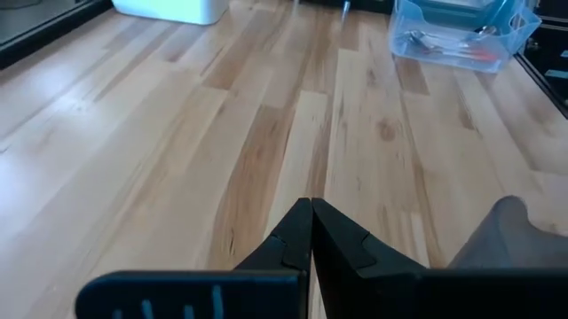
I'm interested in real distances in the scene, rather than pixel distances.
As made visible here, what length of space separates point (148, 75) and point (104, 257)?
248 mm

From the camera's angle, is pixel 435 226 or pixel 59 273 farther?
pixel 435 226

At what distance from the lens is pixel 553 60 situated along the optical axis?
601 mm

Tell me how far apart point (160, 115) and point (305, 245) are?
0.967 ft

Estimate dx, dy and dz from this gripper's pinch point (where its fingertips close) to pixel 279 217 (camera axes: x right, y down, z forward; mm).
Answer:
(-16, 27, 130)

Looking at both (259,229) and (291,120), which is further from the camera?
(291,120)

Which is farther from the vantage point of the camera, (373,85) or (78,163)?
(373,85)

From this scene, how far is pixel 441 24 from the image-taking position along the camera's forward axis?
0.560 m

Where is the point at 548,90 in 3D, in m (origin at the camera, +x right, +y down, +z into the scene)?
(0.398, -0.108, 0.431)

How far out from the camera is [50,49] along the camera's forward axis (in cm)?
39.1

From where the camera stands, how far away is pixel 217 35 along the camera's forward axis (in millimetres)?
467

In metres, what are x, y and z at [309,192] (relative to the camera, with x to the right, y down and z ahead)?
(0.021, 0.028, 0.260)

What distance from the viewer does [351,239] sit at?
0.232 feet

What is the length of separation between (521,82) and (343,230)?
524mm

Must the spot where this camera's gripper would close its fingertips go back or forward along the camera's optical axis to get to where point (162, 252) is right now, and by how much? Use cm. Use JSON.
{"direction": "forward", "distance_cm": 10.1}

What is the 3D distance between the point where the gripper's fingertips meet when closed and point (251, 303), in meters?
0.076

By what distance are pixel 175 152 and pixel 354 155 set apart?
18.0 centimetres

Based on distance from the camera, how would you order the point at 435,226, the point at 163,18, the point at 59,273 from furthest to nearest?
the point at 163,18
the point at 435,226
the point at 59,273

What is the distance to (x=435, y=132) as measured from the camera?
0.338 metres

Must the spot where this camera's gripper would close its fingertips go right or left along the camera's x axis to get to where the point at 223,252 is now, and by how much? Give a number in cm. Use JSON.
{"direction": "left", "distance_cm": 5.7}

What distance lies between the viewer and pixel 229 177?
0.264 m

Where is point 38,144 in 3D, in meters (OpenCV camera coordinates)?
(-0.236, -0.017, 0.271)

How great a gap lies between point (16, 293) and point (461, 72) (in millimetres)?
569

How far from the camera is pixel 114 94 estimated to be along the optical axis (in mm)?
335

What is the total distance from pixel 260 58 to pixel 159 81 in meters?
0.147

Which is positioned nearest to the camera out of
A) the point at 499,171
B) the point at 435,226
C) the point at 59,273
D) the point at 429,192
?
the point at 59,273

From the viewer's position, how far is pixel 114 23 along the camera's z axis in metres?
0.464
